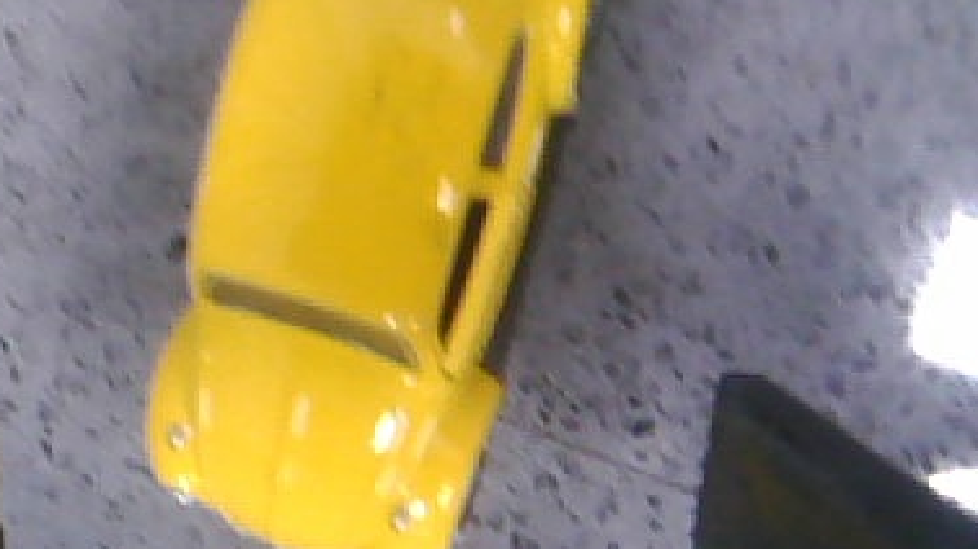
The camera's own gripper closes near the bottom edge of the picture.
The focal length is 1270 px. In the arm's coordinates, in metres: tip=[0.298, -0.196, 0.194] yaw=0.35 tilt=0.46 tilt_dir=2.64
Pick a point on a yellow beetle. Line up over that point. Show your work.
Yellow beetle: at (404, 55)
Spot straight below the gripper: (445, 427)
Error right in the picture ≈ -0.004 m
Error up in the picture ≈ 0.047 m
Picture right, in the arm's axes = (cos(yaw), sin(yaw)) = (cos(0.35), sin(0.35)) = (0.939, 0.343)
Picture up, in the arm's axes = (-sin(yaw), cos(yaw)) = (-0.343, 0.939)
Move = error right × picture right + error up × picture up = -0.004 × (0.939, 0.343) + 0.047 × (-0.343, 0.939) = (-0.020, 0.043) m
Goal = tip + move = (0.298, -0.196) + (-0.020, 0.043) = (0.278, -0.153) m
Length of the move = √((-0.020)² + 0.043²) = 0.047 m
Lined up before the move (within 0.02 m)? 0.047 ≥ 0.02, so no
